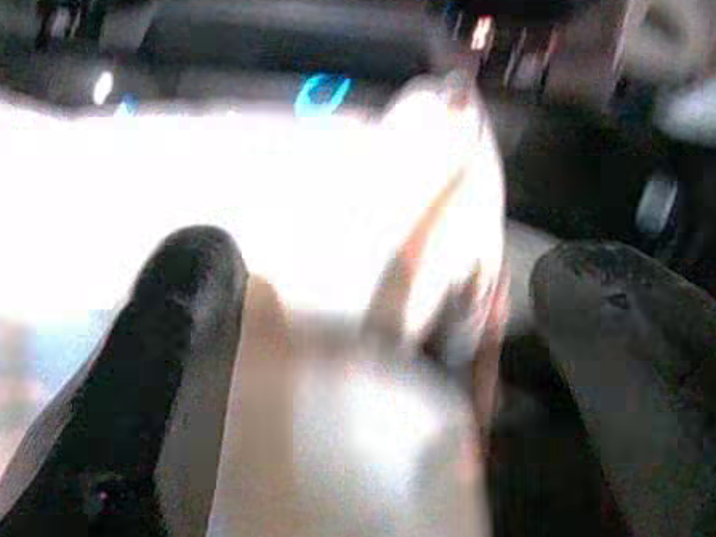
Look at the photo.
**Quick one: depth of the spot at 64,209?**
13 centimetres

**How far does the camera sit from the spot at 447,274?**
13 centimetres

**What's the camera depth reading for the spot at 32,374?**
11 centimetres

**what is distance of the spot at 225,204 to the camera**
13 centimetres

**In three-dimensional space, how far apart are the spot at 225,204 and the spot at 32,374?**
5 centimetres

